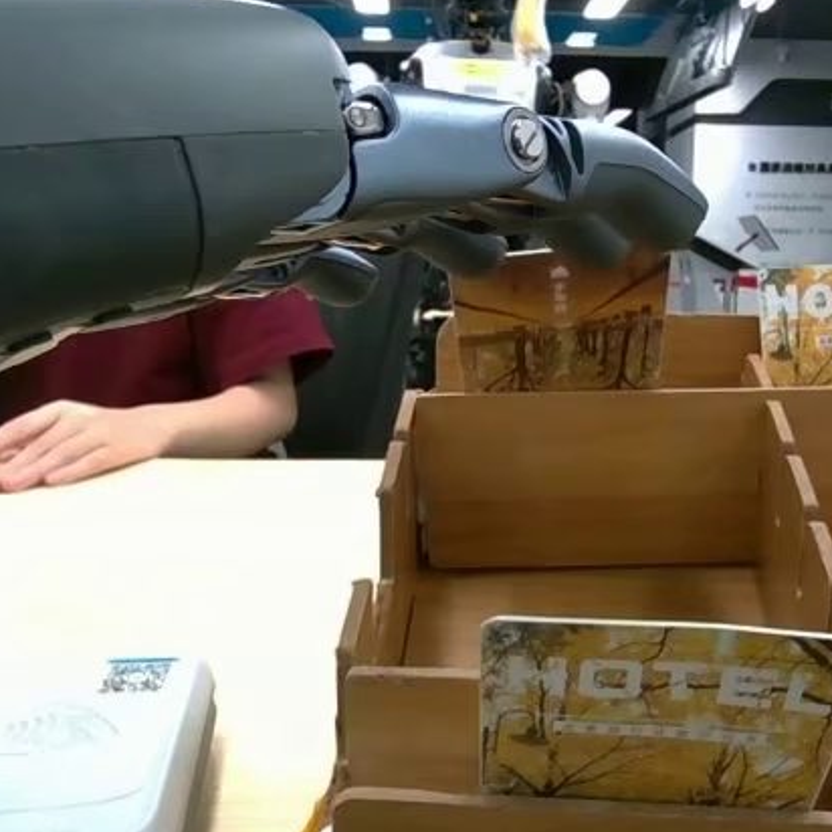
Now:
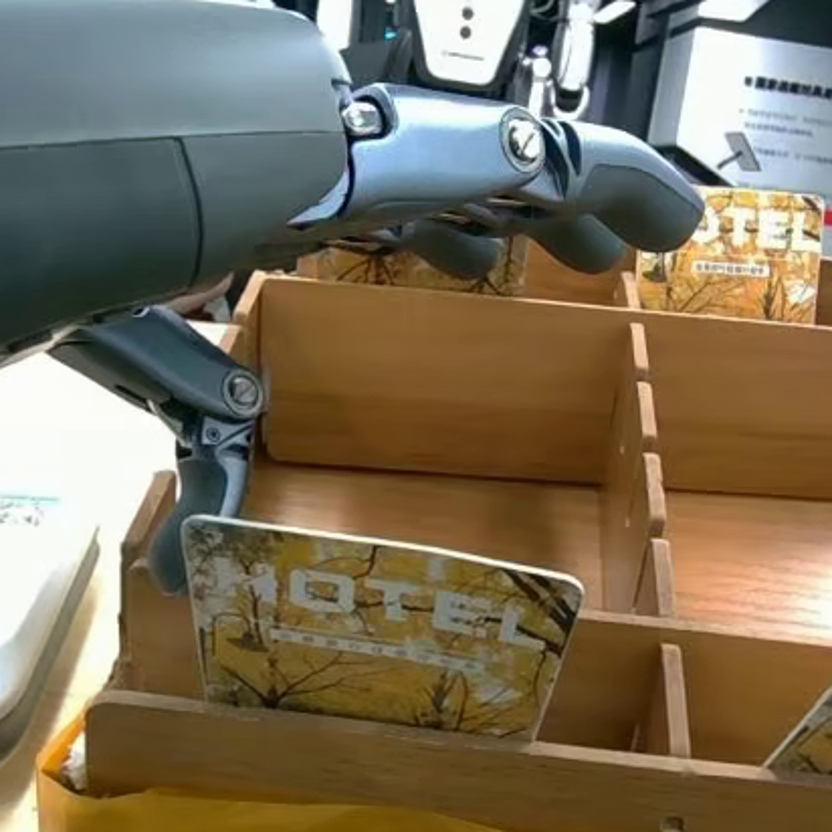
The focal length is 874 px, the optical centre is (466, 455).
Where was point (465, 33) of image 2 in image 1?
hidden
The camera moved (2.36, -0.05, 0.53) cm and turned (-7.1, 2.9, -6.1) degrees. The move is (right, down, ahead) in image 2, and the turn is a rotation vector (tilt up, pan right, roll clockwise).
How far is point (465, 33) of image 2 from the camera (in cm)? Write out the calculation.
Match in image 1: hidden, so can't triangulate
Depth ≈ 197.7 cm
